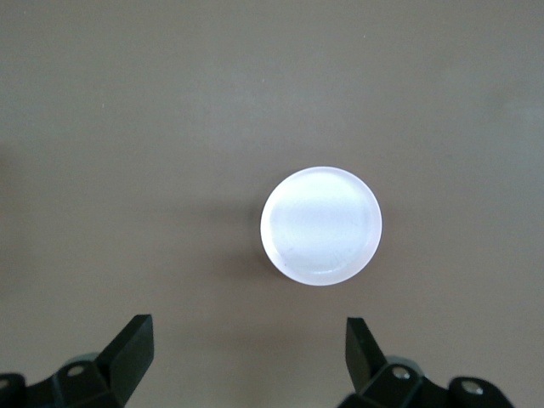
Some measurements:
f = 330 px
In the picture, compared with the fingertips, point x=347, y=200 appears higher.
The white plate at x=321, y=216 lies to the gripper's right.
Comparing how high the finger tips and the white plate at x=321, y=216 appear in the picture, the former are lower.
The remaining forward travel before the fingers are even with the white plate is 35.4 cm.
